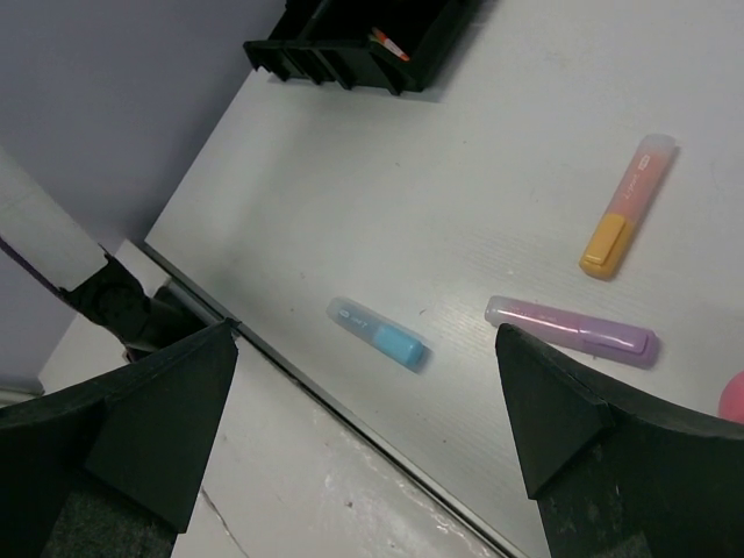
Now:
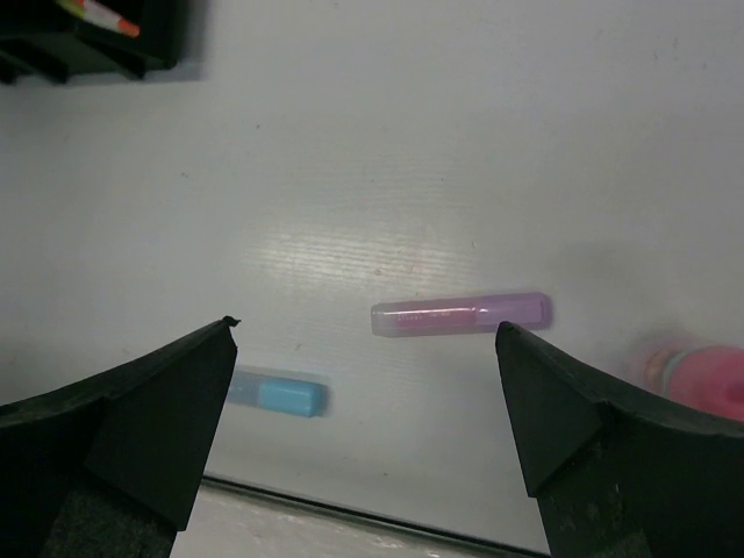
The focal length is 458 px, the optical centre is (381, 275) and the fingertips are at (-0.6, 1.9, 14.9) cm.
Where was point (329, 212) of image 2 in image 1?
[492, 217]
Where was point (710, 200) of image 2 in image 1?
out of view
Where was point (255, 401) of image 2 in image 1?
[370, 337]
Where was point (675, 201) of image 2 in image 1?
out of view
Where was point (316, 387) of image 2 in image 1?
[421, 345]
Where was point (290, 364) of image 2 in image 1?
[409, 322]
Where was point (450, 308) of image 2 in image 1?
[556, 318]
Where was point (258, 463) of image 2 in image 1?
[352, 389]
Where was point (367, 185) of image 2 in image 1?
[531, 204]
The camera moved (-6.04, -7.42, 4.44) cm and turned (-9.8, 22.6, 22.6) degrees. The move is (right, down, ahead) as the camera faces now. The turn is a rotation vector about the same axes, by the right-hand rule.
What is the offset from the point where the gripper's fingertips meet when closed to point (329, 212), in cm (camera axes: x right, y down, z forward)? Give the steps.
In image 1: (492, 217)
Lens distortion: small
With the camera's turn undone = (492, 217) rotated by (9.8, -22.6, -22.6) degrees = (266, 133)
Parallax in y = 133 - 212 = -79 px
Pixels from centre = 133 - 275 = -142 px
Depth = (focal length * move down - pixels from centre * move ahead) / parallax = (458 * (-7.42) - (-142) * 4.44) / (-79) = (-3398.36 - (-630.48)) / (-79) = -2767.88 / (-79) = 35.0 cm
Right of the camera = (x - centre x) * depth / focal length = (329 - 381) * 35.0 / 458 = -4.0 cm
Down from the camera = (y - centre y) * depth / focal length = (212 - 275) * 35.0 / 458 = -4.8 cm
From the fingertips = (right, down, depth) - fingertips = (-4.0, -4.8, 35.0) - (-0.6, 1.9, 14.9) = (-3.4, -6.7, 20.1) cm
Would the fingertips close on that exact spot? no
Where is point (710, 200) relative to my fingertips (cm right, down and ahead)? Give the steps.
In image 1: out of view, so can't triangulate
Depth: about 27.6 cm
Right of the camera: about 20.1 cm
Down from the camera: about -4.6 cm
From the fingertips = (right, down, depth) - fingertips = (20.1, -4.6, 27.6) - (-0.6, 1.9, 14.9) = (20.7, -6.5, 12.7) cm
Would the fingertips close on that exact spot? no
